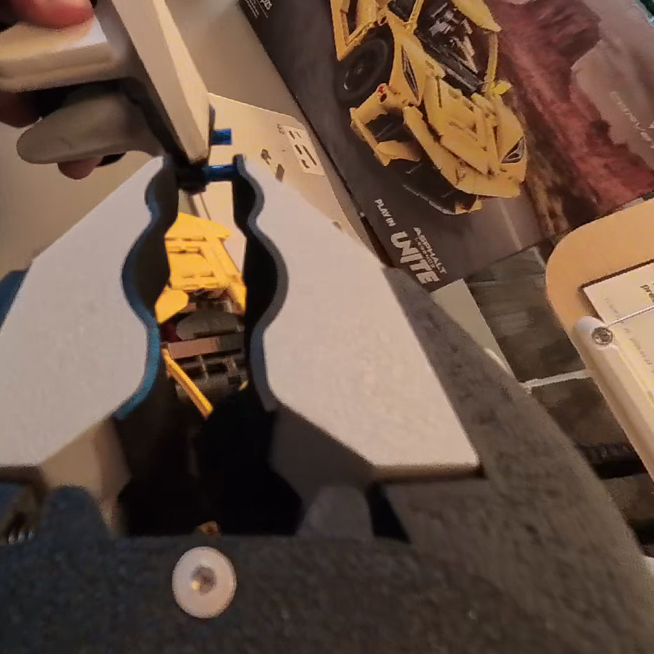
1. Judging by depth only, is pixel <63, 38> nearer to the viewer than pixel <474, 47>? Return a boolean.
true
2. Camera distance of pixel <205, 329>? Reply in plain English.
I'd estimate 25.3 cm.
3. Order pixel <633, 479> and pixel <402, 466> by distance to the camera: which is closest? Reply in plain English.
Pixel <402, 466>, it seems.
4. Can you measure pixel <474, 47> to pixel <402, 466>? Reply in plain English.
~47.2 cm
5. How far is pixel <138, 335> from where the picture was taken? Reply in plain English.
7.9 cm.
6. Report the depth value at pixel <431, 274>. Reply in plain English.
Around 52.0 cm.
